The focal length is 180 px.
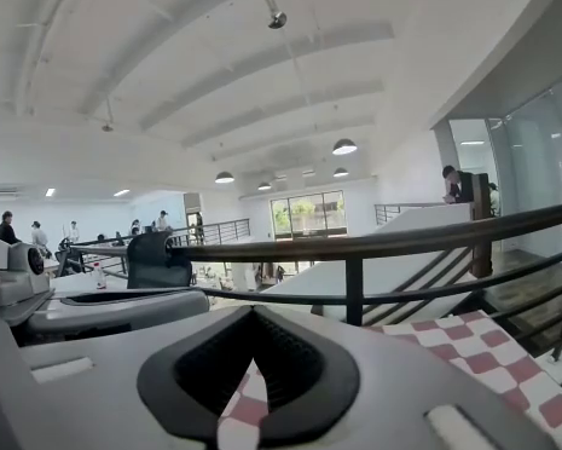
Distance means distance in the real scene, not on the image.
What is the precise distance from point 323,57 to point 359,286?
11.443 ft

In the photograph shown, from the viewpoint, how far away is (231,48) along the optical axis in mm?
1994

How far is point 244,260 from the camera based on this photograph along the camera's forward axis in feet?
2.397

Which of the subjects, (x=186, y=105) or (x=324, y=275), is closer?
(x=324, y=275)

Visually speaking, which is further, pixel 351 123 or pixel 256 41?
pixel 351 123

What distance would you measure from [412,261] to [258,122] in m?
4.028

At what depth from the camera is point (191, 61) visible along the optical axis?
6.460ft

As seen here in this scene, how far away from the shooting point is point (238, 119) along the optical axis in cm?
383.5

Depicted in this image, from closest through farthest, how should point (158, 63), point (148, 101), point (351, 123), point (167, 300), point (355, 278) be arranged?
point (167, 300)
point (355, 278)
point (158, 63)
point (148, 101)
point (351, 123)

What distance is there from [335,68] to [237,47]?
176.4cm

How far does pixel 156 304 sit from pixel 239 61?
354.9 centimetres

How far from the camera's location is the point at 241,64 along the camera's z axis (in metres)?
2.411

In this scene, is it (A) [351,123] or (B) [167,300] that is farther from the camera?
(A) [351,123]

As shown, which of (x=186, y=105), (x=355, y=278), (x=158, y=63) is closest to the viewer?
(x=355, y=278)

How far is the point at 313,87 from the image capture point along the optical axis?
3141mm

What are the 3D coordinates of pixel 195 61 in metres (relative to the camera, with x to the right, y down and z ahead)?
(-1.245, -2.530, 1.995)

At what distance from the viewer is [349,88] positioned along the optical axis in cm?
321.4

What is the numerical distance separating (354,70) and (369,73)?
1.074 ft

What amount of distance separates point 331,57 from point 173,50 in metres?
2.513

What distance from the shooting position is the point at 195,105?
119.76 inches

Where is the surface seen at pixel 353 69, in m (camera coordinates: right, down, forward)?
(1.443, -2.819, 2.674)

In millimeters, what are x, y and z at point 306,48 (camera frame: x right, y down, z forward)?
(492, -2706, 2154)

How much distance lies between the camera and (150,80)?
78.61 inches
